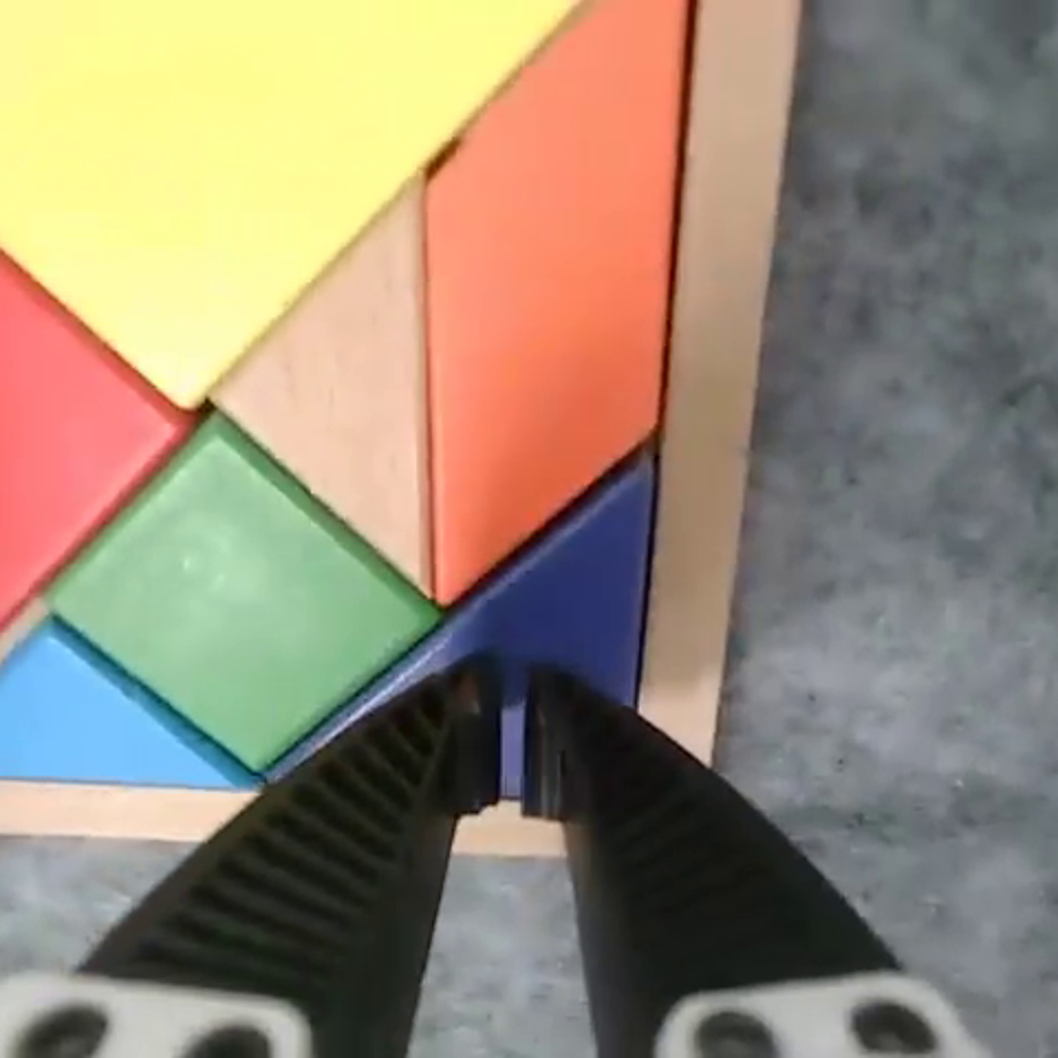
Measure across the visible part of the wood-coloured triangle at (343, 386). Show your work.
Physical size ≈ 2.4 cm
Endpoints: (214, 389), (424, 385)
Apparent size = sqrt((424 - 214)^2 + (389 - 385)^2) = 210 px
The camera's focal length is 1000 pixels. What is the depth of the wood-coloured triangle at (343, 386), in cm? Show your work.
Depth = focal length * physical size / apparent size = 1000 * 2.4 / 210 = 11.4 cm
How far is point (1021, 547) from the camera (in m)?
0.126
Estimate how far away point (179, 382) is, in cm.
11.2
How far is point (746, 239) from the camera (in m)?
0.104
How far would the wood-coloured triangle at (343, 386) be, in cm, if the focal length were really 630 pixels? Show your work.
Depth = focal length * physical size / apparent size = 630 * 2.4 / 210 = 7.2 cm
